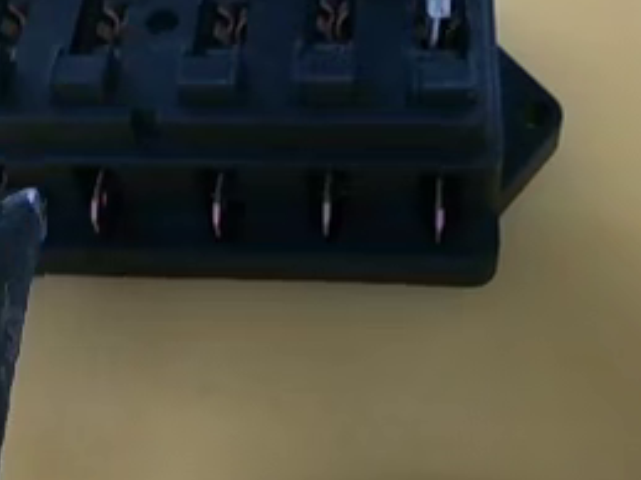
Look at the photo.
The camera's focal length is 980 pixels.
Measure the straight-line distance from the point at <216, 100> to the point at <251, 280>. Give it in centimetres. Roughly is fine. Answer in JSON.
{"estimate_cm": 3}
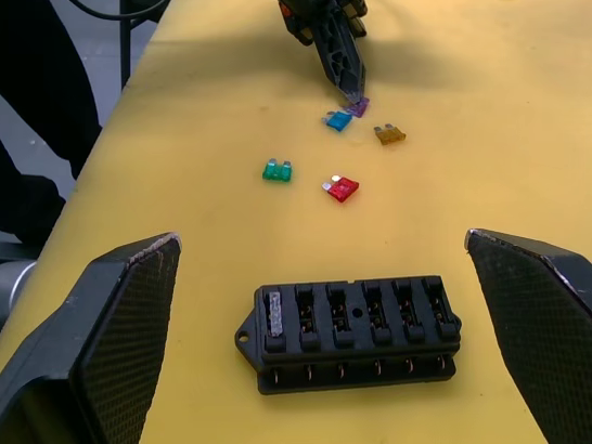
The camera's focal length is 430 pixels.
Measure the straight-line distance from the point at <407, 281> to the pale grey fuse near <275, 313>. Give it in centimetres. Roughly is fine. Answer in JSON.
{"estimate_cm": 6}
